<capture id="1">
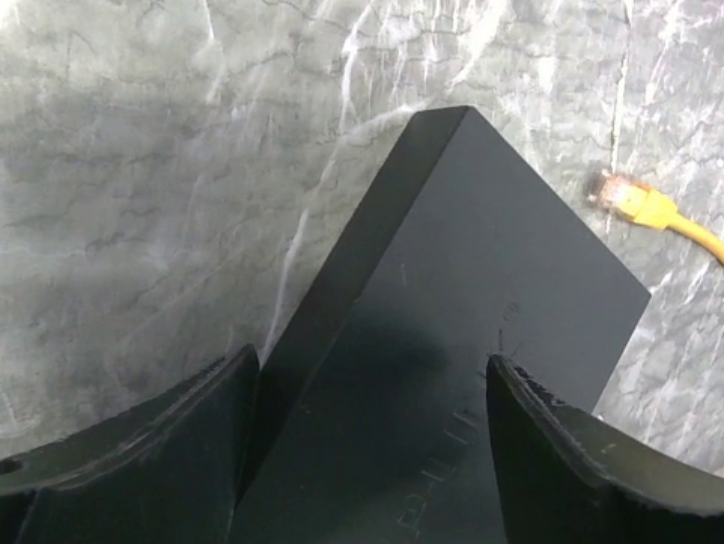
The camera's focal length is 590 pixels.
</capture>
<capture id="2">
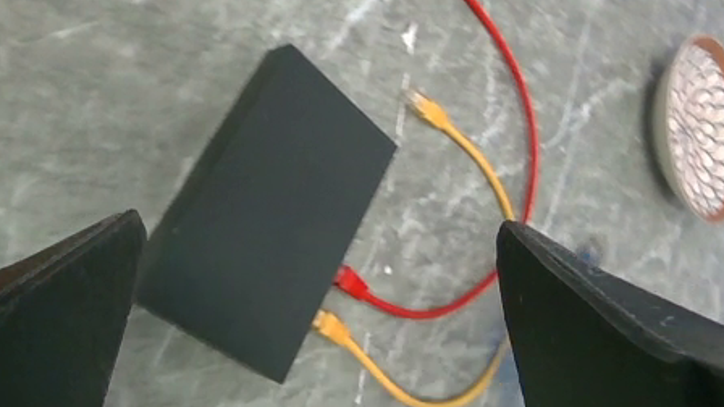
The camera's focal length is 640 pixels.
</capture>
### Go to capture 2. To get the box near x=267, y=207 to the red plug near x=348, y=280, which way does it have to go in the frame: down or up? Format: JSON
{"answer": "down"}

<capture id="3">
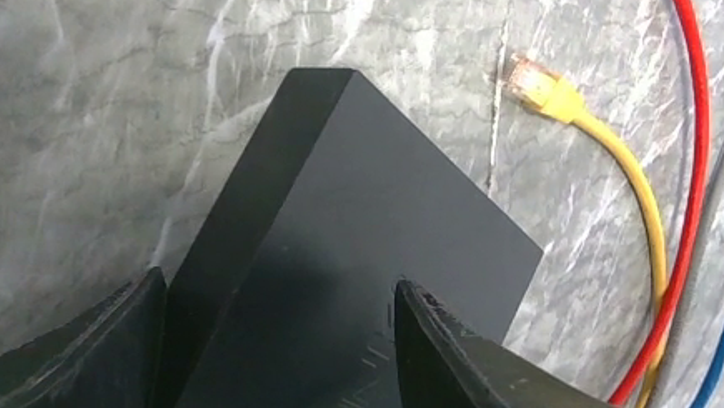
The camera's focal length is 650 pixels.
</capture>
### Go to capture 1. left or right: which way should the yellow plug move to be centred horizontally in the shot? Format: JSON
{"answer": "left"}

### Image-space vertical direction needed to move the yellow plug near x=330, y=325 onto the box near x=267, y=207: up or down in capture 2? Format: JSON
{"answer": "up"}

